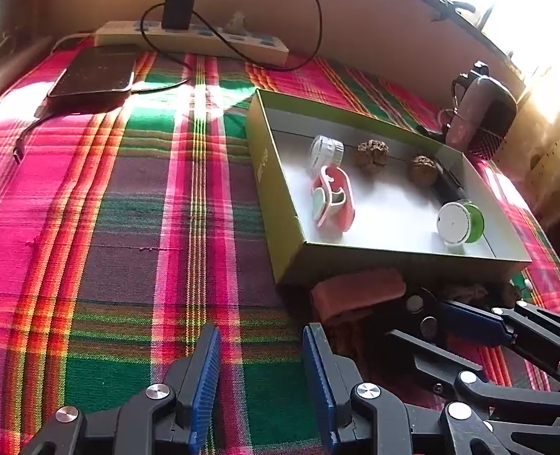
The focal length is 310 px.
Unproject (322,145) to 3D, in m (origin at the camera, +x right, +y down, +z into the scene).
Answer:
(0.029, -0.056, 0.205)

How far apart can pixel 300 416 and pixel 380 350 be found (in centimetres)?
4.9

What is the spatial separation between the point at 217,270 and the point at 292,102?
149 millimetres

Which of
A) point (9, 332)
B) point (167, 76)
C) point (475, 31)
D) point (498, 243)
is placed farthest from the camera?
point (475, 31)

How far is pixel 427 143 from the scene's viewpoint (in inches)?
10.99

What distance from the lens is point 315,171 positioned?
21.3cm

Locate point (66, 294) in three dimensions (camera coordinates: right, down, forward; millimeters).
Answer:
(-96, 29, 112)

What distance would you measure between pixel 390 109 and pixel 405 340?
38.6 cm

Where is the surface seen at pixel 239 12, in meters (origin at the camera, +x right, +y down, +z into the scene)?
(-0.052, -0.308, 0.359)

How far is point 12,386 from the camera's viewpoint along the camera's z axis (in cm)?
7.6

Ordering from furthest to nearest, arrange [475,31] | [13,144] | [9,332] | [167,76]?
[475,31] → [167,76] → [13,144] → [9,332]

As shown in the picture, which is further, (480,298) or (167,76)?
(167,76)

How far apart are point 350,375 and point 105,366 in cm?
9.4

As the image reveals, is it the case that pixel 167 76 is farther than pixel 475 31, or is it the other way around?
pixel 475 31

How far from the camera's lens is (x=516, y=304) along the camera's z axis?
0.472 feet

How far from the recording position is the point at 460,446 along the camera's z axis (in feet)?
0.161

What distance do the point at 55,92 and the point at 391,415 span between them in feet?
0.969

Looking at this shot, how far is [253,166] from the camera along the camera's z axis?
203mm

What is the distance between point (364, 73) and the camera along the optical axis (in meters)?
0.520

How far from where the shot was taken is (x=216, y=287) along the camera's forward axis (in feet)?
0.461

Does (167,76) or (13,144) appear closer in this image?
(13,144)

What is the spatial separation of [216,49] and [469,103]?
336 mm

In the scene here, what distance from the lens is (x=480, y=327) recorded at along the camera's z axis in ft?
0.447
